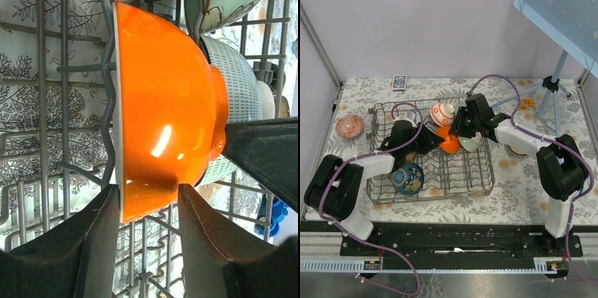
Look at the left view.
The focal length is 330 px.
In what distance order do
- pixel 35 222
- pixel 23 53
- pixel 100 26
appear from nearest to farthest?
pixel 23 53 < pixel 35 222 < pixel 100 26

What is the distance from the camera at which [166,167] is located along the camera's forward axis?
14.7 centimetres

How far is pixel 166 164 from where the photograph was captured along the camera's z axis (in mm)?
147

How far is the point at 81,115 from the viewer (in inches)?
8.75

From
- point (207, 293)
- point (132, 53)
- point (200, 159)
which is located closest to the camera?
point (207, 293)

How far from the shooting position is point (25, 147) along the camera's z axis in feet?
0.629

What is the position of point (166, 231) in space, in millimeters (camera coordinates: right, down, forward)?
(19, 85, 336)

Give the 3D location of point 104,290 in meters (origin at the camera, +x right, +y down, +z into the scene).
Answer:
(-0.013, 0.043, 0.098)

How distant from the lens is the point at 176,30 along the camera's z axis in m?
0.164

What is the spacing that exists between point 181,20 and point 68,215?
0.197m

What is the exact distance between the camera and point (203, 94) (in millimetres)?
155

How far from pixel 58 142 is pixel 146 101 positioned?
3.70 inches

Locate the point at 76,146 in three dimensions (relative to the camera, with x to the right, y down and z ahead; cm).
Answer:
(-4.9, -0.2, 22.3)

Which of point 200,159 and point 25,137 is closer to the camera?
point 200,159

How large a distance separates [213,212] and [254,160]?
0.057 m

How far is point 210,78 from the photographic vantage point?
0.163 m

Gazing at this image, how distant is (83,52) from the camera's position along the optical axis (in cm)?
21.5

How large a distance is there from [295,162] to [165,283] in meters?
0.249

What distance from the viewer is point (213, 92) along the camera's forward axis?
16.2 centimetres

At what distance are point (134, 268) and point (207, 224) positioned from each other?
8.75 inches

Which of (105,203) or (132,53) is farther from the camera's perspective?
(132,53)

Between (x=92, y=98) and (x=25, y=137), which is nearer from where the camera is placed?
(x=25, y=137)

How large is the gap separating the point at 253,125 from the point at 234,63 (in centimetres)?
5.6
